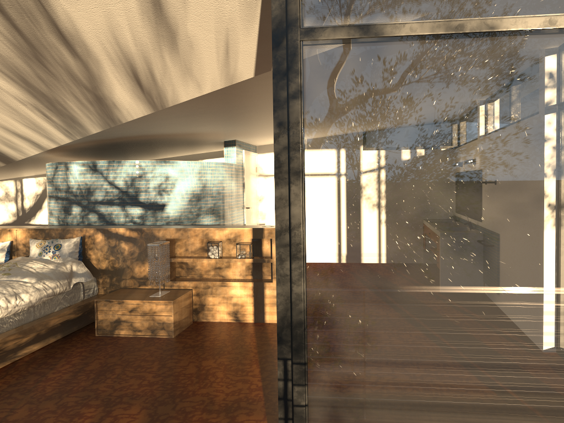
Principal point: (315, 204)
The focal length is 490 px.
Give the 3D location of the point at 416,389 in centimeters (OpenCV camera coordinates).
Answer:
(40, 74, 193)

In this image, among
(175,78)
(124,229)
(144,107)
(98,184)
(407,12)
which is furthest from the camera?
(98,184)

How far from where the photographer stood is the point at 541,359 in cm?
187

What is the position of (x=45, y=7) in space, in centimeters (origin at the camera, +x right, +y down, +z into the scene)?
(-149, -109, 269)

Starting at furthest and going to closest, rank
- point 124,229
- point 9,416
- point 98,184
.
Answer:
point 98,184, point 124,229, point 9,416

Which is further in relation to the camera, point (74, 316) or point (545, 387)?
point (74, 316)

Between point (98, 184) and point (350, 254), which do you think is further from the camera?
point (98, 184)

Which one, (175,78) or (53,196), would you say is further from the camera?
(53,196)

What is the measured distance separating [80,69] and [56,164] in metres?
3.12

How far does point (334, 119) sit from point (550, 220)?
910 mm

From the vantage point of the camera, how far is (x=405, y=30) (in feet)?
6.14

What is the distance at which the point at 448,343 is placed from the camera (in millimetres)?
1912

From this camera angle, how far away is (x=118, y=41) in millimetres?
3106

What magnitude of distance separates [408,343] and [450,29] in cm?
123

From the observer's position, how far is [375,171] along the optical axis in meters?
1.92

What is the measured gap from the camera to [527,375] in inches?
74.0

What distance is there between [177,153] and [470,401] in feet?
24.1

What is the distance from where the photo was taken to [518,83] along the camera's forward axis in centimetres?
184

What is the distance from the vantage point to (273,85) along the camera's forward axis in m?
2.00

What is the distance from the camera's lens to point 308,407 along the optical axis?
6.53 ft

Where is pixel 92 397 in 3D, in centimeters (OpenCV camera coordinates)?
(-150, 130, 327)

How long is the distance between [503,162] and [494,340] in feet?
2.27

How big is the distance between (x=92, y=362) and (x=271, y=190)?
515 centimetres
